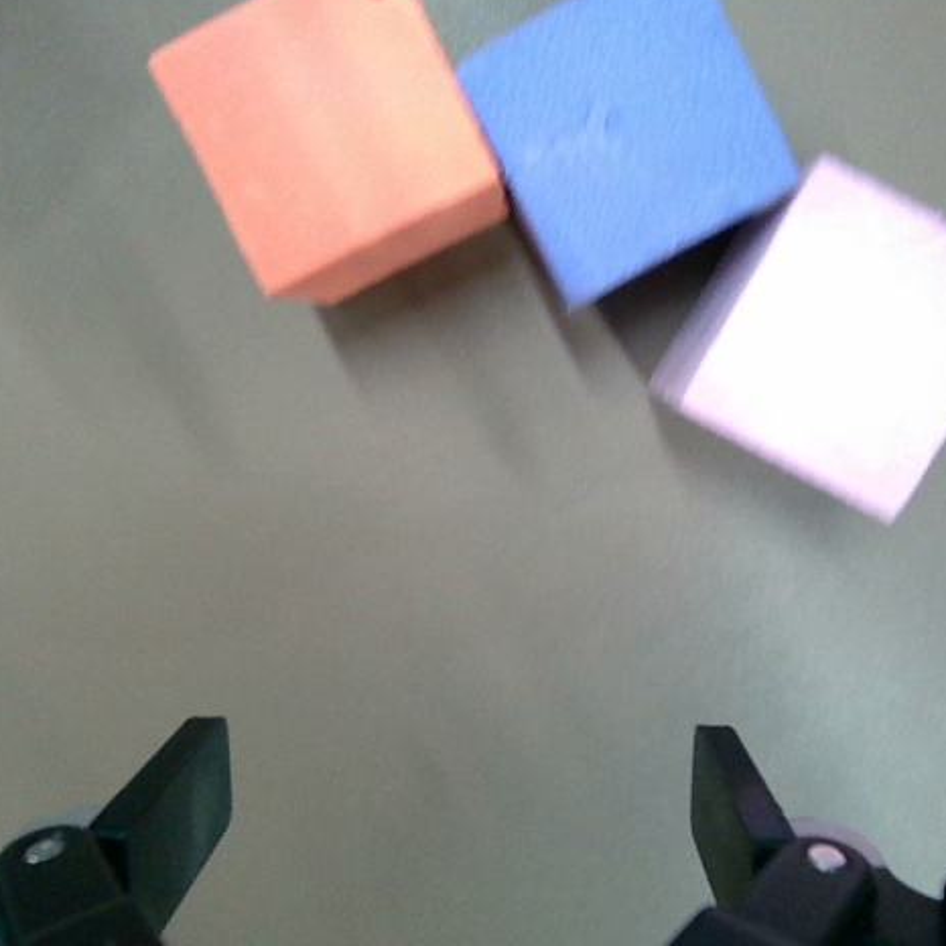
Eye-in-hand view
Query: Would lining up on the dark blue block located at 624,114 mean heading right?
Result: Yes
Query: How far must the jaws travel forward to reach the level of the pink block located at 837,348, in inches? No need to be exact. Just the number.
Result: 1
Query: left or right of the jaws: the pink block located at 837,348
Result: right
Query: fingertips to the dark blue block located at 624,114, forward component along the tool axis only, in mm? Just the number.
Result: 22
